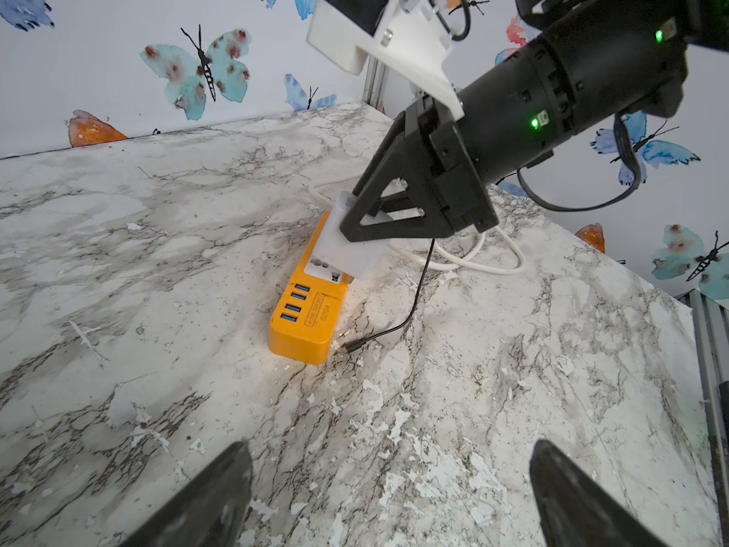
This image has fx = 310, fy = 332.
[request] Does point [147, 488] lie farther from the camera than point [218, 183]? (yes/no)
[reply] no
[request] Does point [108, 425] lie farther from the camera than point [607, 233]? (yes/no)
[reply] no
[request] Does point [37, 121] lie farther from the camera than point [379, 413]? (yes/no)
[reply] yes
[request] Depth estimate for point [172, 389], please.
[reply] 22.4 cm
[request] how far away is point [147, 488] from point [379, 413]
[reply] 15.0 cm
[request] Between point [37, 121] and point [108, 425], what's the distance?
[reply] 35.2 cm
